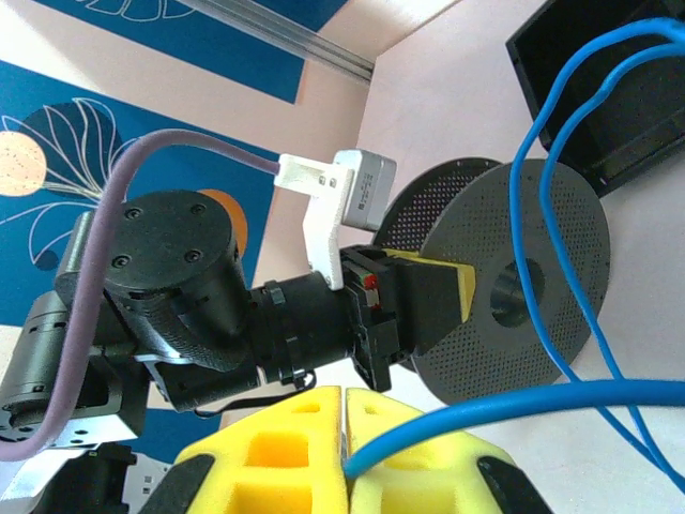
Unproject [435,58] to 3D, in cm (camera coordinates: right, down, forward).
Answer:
(15.3, -32.1, 67.6)

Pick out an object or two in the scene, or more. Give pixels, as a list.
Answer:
- blue cable (535, 399)

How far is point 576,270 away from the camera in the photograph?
335mm

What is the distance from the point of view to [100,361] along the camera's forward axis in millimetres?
196

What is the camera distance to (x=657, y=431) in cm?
30.4

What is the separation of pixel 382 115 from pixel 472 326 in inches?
23.11

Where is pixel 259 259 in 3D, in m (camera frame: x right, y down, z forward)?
(-0.165, 0.005, 0.861)

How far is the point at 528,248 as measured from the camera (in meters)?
0.311

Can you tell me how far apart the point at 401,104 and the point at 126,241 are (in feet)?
2.151

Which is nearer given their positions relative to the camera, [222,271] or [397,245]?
[222,271]

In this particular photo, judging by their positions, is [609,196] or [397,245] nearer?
[397,245]

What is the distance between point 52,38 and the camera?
26.94 inches

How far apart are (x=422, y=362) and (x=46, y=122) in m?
0.737

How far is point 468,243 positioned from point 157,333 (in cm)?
20.0

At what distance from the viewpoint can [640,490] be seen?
30.7cm

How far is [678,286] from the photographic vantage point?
313 millimetres

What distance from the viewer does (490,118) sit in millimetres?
532

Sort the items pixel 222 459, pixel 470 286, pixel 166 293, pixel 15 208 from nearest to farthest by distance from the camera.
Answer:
pixel 222 459 < pixel 166 293 < pixel 470 286 < pixel 15 208
